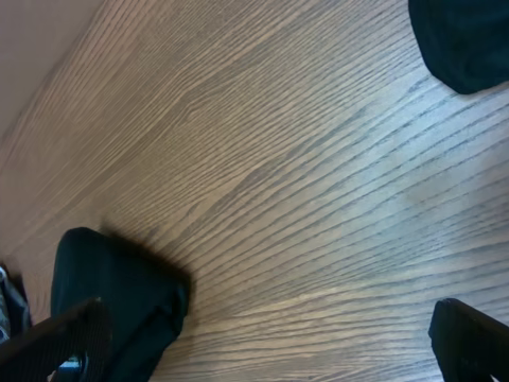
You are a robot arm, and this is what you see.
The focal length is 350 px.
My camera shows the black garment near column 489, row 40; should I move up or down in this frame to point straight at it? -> Move up in the image.
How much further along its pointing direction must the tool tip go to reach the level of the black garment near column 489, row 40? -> Still 0.135 m.
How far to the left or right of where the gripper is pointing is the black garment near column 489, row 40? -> Approximately 0.121 m right.
